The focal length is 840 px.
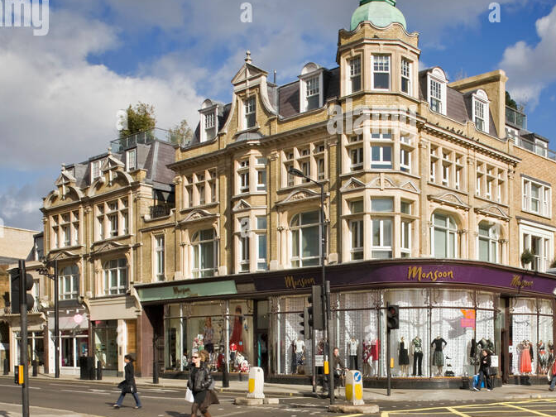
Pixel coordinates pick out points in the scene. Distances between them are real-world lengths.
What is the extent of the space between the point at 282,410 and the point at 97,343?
30.3 metres

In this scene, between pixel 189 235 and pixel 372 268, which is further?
pixel 189 235

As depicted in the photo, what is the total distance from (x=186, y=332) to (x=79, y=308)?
36.9 feet

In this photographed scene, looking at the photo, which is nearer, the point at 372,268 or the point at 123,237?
the point at 372,268

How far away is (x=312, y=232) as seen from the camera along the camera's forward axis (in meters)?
38.1

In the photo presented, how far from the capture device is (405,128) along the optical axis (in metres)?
35.2

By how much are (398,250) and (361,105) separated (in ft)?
20.8

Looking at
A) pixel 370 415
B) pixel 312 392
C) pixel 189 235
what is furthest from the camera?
pixel 189 235

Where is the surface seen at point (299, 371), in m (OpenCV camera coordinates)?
(1.03, 7.25, 38.17)

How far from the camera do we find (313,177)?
3754cm

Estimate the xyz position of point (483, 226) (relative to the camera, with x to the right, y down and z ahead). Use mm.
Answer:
(9719, 858, 39059)

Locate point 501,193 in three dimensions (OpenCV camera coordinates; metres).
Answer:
(10.91, -0.73, 40.12)

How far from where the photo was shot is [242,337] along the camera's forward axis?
1643 inches

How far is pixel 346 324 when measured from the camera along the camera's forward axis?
36.0 m

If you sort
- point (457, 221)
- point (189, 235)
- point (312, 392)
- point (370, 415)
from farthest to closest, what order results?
point (189, 235), point (457, 221), point (312, 392), point (370, 415)

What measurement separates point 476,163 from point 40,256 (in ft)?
111

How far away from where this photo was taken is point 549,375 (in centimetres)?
3847

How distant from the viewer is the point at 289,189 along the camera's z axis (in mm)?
38945

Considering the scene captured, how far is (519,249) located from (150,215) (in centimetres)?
2103

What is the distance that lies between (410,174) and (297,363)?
33.2ft

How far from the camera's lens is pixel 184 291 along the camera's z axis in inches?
1775

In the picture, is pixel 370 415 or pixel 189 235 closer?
pixel 370 415

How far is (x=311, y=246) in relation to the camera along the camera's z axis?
38074mm
